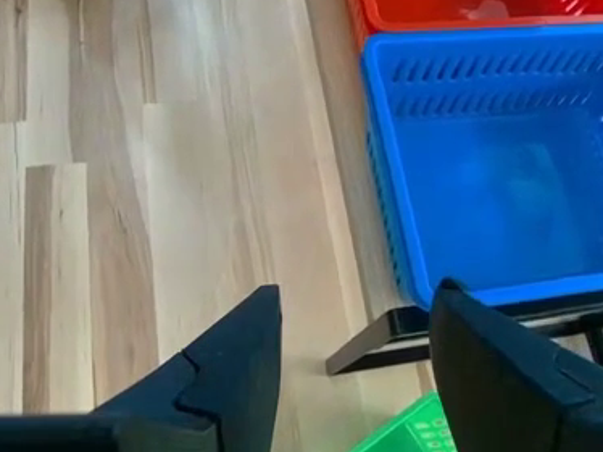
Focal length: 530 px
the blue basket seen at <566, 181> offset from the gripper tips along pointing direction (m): 0.201
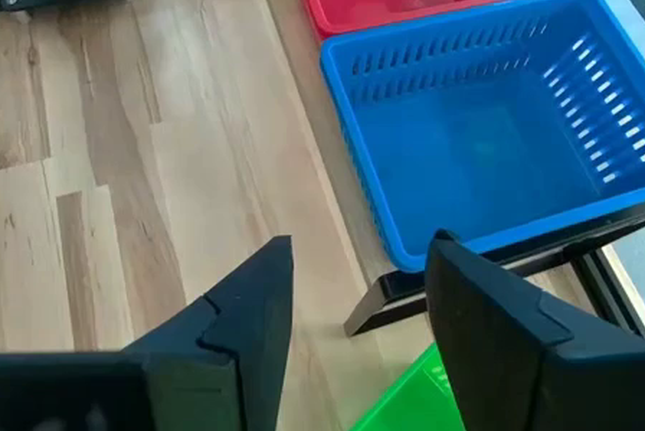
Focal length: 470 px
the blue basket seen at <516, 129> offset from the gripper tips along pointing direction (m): 0.277
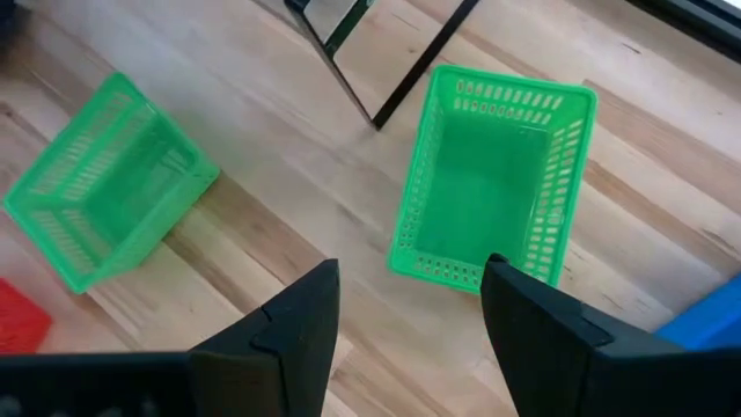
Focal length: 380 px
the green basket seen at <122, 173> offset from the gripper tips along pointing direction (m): 0.261
